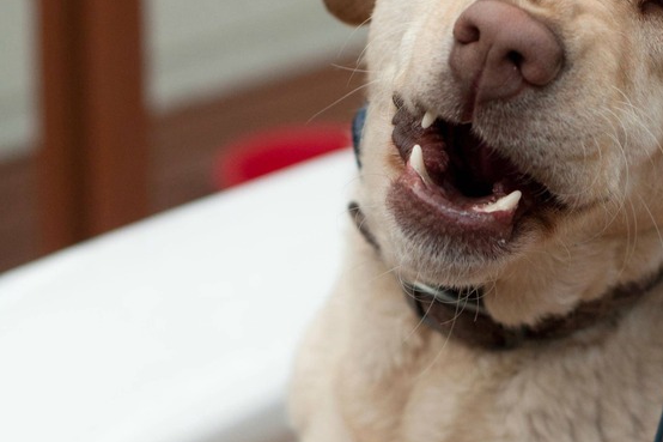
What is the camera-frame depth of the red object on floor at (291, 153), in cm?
232.9
